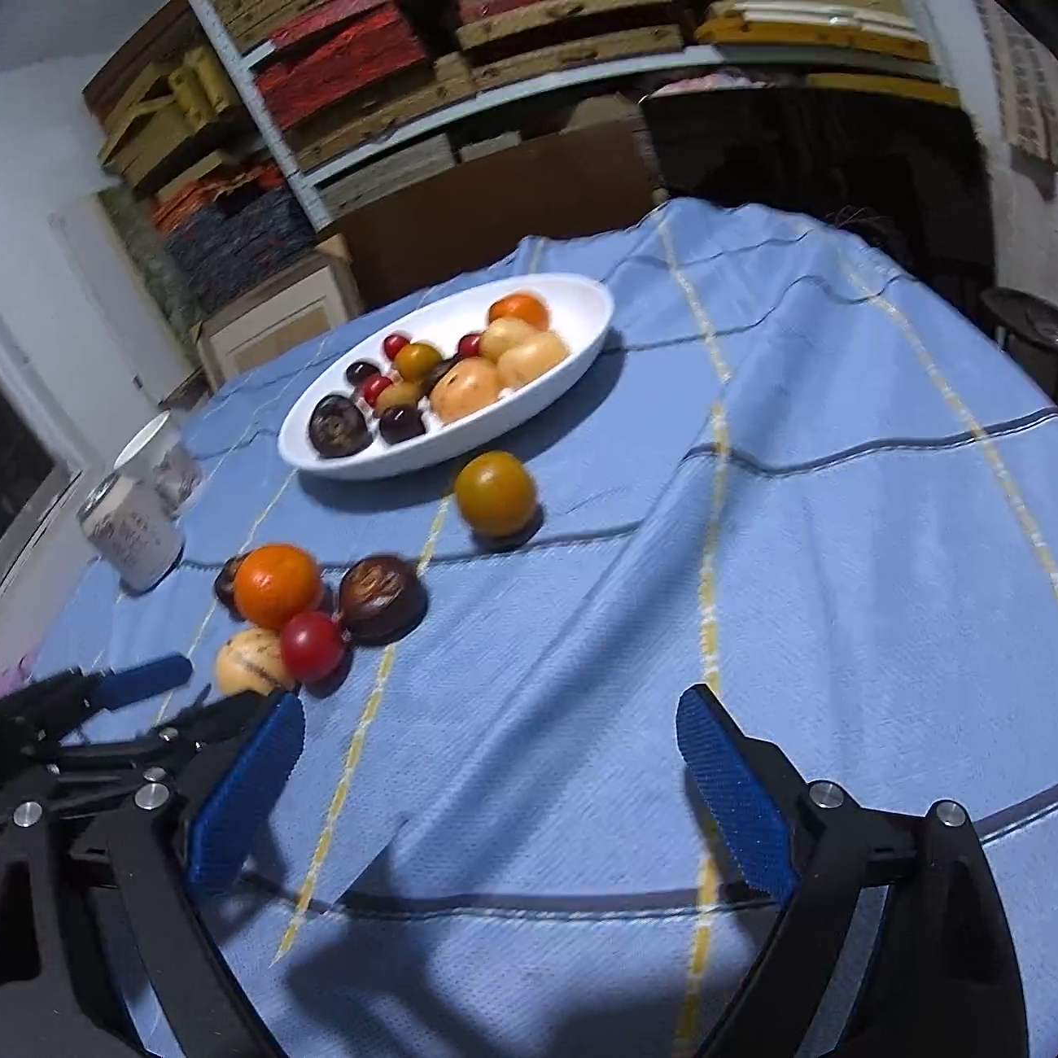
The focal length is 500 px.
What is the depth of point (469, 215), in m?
1.081
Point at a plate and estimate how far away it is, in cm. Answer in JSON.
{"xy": [577, 303], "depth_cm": 33.3}
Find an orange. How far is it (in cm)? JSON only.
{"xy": [278, 582], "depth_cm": 21.7}
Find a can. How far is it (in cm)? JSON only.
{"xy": [124, 523], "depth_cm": 31.3}
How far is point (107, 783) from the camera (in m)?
0.106
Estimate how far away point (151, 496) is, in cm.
34.7
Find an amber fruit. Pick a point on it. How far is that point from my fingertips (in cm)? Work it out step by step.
Where the fingertips would meet: pixel (496, 693), depth ≈ 12.9 cm
Amber fruit: pixel (496, 490), depth ≈ 21.3 cm
Forward = object depth - fingertip depth = 21.3 - 12.9 = 8.4 cm
Right of the fingertips ≈ 0.0 cm
Down from the fingertips ≈ -6.4 cm
Straight-line distance = √(forward² + right² + down²) = √(8.4² + 0.0² + (-6.4)²) = 10.6 cm
